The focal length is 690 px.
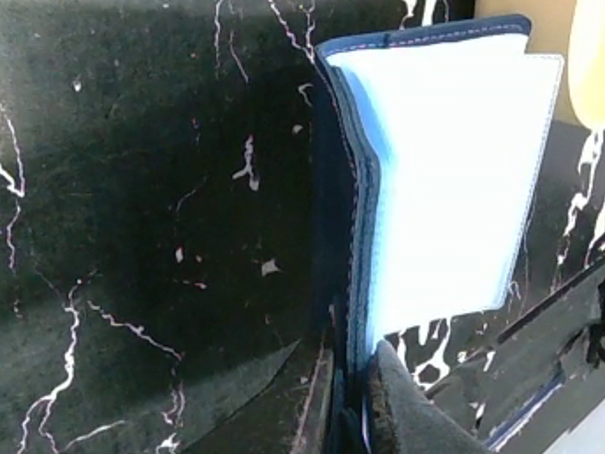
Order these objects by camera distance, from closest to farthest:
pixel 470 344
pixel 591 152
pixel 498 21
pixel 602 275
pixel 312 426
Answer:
pixel 312 426 → pixel 498 21 → pixel 470 344 → pixel 591 152 → pixel 602 275

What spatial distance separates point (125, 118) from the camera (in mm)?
166

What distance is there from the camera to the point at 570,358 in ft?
1.374

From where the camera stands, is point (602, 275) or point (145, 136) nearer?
point (145, 136)

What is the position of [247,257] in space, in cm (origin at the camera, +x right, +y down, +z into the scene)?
(-1.6, 0.9, 20.6)

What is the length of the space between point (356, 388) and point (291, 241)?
9.7 centimetres

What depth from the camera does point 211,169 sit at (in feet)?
0.616

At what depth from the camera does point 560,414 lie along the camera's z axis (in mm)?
436

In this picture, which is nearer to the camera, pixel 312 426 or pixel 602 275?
pixel 312 426

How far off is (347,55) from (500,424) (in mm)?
271

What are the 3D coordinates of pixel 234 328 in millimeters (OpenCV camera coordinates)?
(-20, 31, 211)

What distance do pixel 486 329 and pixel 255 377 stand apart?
14.7 centimetres

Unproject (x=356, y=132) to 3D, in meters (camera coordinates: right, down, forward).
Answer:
(0.011, -0.019, 0.141)

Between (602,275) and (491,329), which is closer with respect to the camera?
(491,329)

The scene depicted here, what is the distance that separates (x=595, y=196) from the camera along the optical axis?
0.369 metres

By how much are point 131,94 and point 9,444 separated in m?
0.090

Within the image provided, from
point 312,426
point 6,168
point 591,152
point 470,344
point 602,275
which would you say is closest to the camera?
point 312,426

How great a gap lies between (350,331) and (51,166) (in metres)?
0.078

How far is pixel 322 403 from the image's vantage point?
4.04 inches

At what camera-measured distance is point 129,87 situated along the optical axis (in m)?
0.165

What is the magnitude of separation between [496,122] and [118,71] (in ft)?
0.338

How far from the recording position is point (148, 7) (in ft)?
0.533

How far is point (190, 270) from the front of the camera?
19.3cm
